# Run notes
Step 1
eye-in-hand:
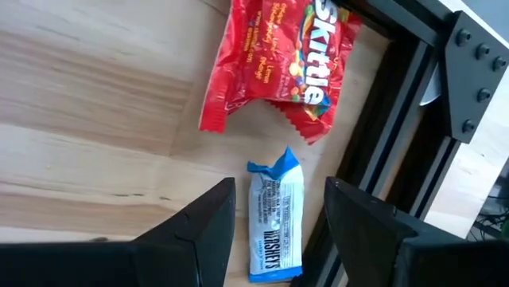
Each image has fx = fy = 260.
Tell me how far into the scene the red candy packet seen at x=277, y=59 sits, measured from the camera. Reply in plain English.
11.0 cm, roughly.

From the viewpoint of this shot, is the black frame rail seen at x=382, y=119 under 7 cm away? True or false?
false

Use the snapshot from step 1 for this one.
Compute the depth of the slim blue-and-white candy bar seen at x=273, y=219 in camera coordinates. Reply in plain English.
The slim blue-and-white candy bar seen at x=273, y=219 sits about 13.7 cm away.

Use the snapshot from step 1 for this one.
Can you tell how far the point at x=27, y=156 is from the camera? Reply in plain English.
Maybe 10.2 cm.

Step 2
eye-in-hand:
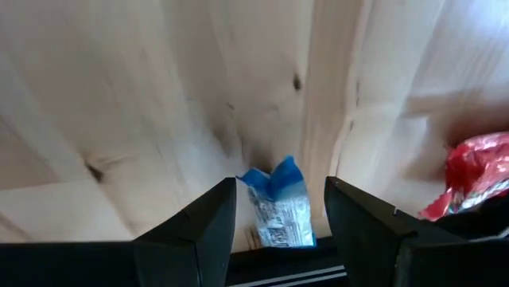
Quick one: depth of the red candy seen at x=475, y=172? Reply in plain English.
Maybe 12.7 cm.

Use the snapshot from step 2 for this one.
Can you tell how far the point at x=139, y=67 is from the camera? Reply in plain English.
About 8.0 cm.

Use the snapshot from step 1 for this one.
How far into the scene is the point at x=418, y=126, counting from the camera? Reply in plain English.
Its depth is about 16.3 cm.

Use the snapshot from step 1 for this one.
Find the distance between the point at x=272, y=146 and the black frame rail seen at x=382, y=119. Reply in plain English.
Estimated: 6.4 cm.

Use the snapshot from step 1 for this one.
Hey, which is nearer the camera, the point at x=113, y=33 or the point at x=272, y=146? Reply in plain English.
The point at x=113, y=33.

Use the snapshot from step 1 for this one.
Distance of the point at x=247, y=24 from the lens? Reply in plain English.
Roughly 10.6 cm from the viewpoint.

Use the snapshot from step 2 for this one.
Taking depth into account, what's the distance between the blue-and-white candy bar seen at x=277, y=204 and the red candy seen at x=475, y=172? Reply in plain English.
Best guess: 10.1 cm.

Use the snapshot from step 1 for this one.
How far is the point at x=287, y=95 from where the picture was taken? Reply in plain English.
The point at x=287, y=95 sits about 11.6 cm away.

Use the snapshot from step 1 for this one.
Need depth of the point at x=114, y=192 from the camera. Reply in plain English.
The depth is 11.8 cm.

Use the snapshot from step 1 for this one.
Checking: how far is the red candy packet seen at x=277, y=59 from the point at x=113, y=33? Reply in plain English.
6.7 cm

